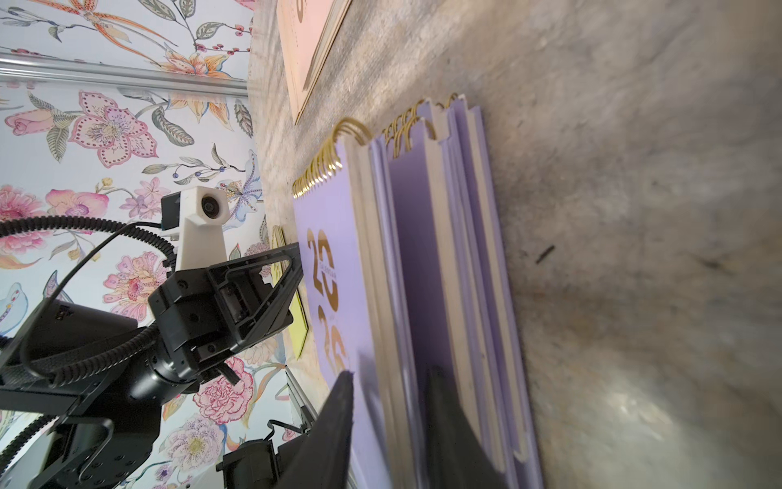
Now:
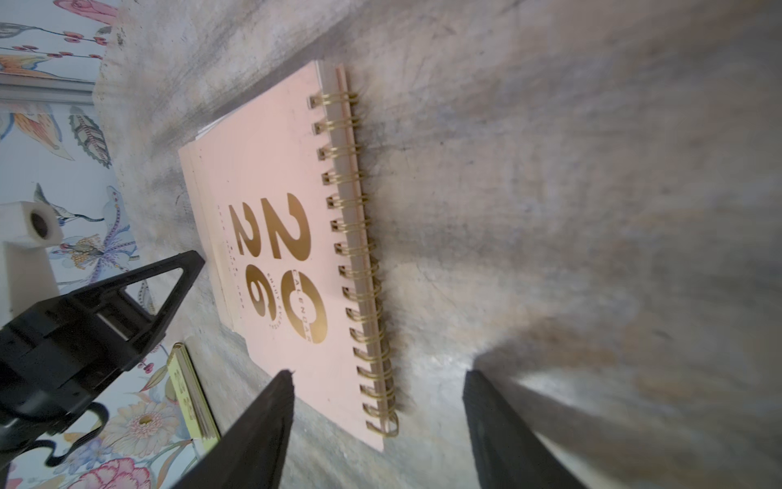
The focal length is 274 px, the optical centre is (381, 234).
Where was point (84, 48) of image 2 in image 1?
[244, 41]
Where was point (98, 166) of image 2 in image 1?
[246, 136]
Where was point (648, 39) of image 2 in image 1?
out of view
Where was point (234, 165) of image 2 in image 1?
out of view
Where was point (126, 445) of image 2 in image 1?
hidden
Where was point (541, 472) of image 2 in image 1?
on the gripper
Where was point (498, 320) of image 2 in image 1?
out of view
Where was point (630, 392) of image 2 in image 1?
out of view
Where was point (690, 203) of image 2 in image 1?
out of view
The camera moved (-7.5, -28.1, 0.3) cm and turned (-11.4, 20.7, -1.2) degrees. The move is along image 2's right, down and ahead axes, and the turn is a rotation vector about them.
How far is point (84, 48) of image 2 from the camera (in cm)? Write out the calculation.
Match in image 1: (244, 41)
Lens distortion: small, but non-square pixels can throw off triangulation
Depth ≈ 38.7 cm
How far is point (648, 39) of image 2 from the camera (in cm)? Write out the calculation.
Match in image 1: out of view, so can't triangulate
Depth ≈ 5.3 cm
